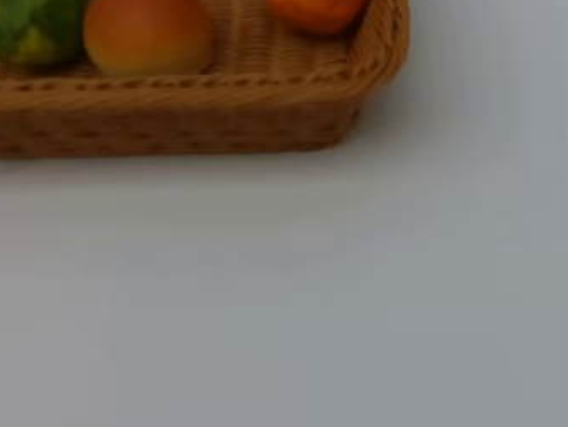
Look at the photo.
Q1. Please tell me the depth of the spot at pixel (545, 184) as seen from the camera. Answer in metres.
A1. roughly 0.514 metres

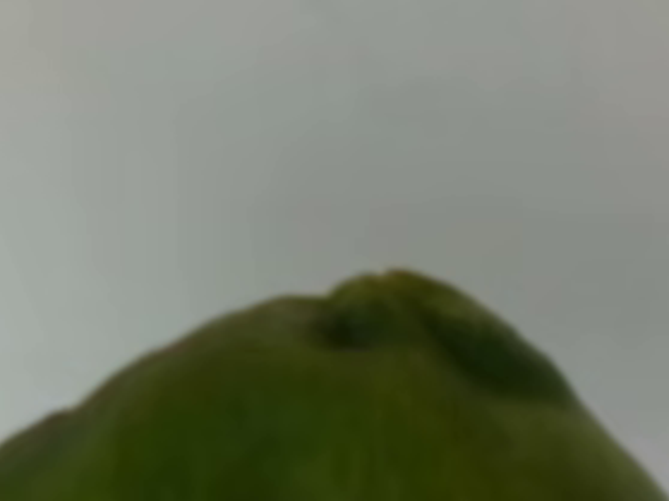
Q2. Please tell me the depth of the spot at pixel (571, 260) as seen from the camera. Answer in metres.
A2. roughly 0.204 metres

